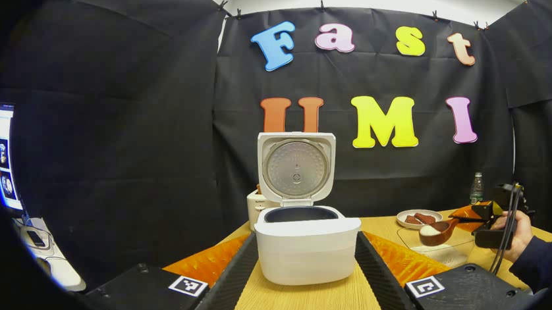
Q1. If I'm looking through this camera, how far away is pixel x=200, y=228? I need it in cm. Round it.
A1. 96 centimetres

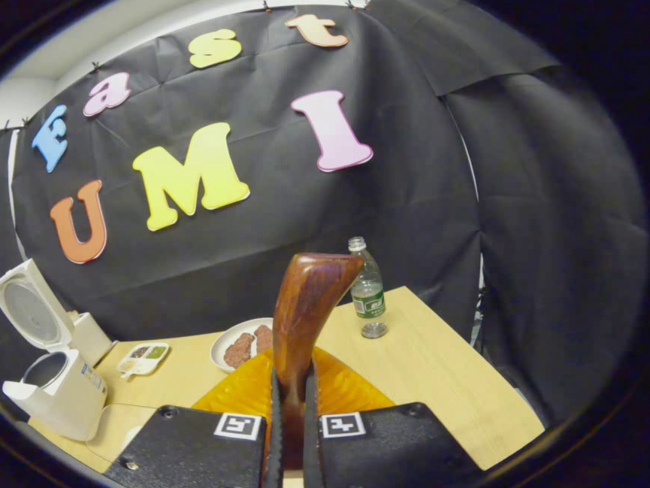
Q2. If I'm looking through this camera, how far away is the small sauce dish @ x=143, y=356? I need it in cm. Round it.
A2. 46 centimetres

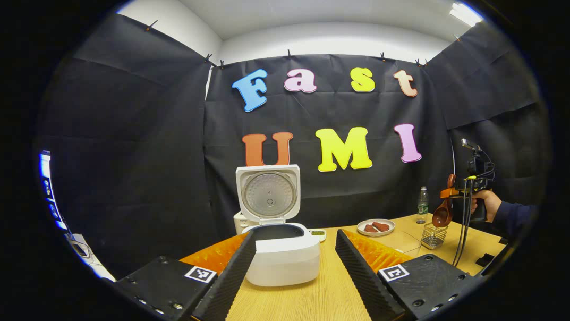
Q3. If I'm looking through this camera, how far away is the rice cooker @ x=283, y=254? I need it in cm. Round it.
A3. 34 centimetres

